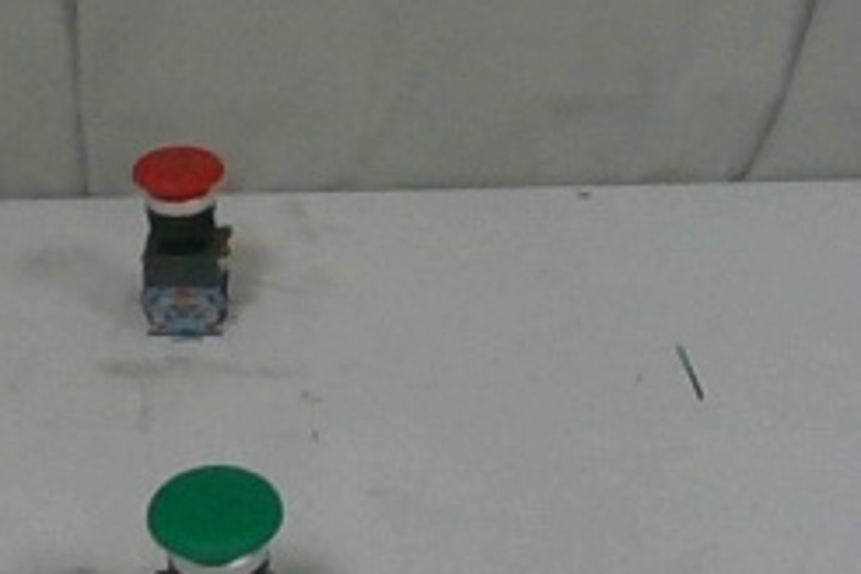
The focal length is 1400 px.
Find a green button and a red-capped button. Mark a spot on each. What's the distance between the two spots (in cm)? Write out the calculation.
Green button: pixel (218, 512), depth: about 38.6 cm
Red-capped button: pixel (169, 176), depth: about 56.6 cm
Offset in the image plane: about 10.7 cm
Depth offset = 56.6 - 38.6 = 18.0 cm
Straight-line distance = sqrt(offset in the image plane^2 + depth offset^2) = sqrt(10.7^2 + 18.0^2) = 20.9 cm
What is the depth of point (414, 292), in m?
0.623
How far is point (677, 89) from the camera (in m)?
0.662
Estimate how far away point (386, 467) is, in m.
0.520
